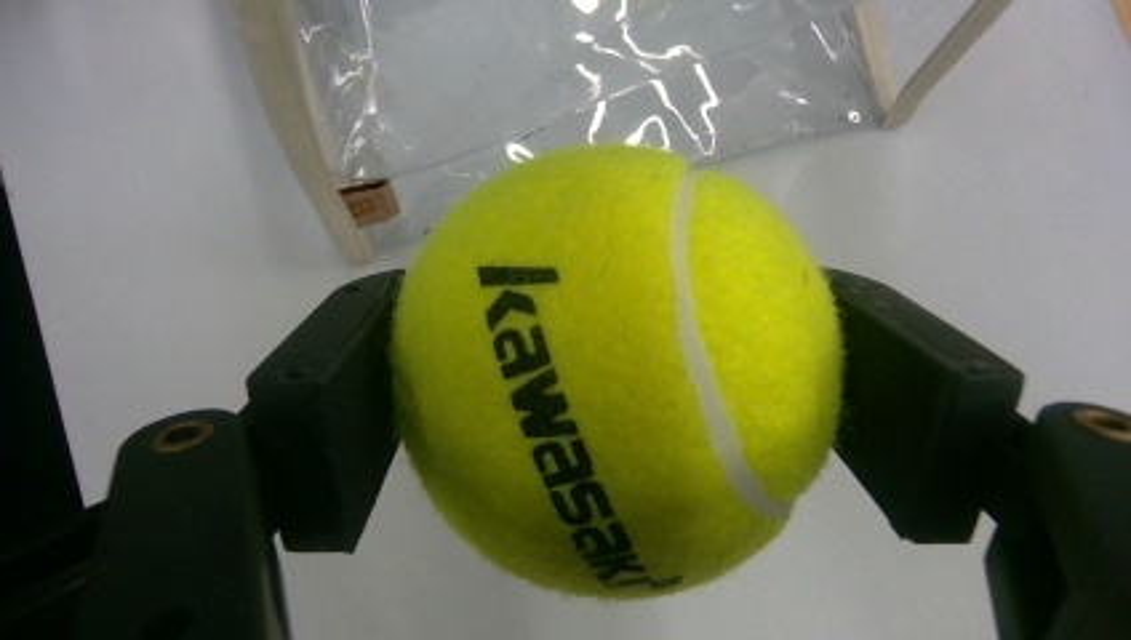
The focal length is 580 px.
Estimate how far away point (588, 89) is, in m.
0.26
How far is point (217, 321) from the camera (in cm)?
24.9
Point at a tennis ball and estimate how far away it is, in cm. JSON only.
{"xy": [617, 332], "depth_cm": 6.8}
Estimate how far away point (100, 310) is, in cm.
25.0
